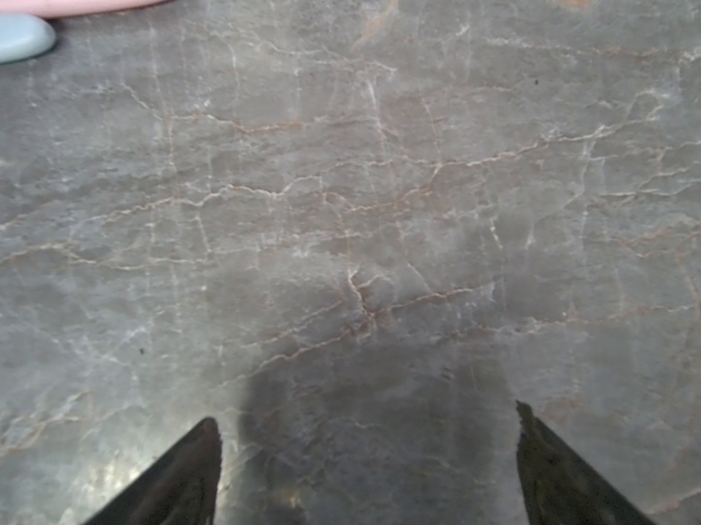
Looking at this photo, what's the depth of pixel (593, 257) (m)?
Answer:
Around 0.113 m.
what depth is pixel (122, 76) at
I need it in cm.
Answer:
It's 12.4 cm away.
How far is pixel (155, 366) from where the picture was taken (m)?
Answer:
Pixel (155, 366) sits about 0.113 m away.
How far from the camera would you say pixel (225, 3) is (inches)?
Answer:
Maybe 5.0 in.
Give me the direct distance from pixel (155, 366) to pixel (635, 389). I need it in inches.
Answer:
About 6.4 in, straight-line.
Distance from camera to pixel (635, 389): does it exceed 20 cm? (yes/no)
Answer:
No
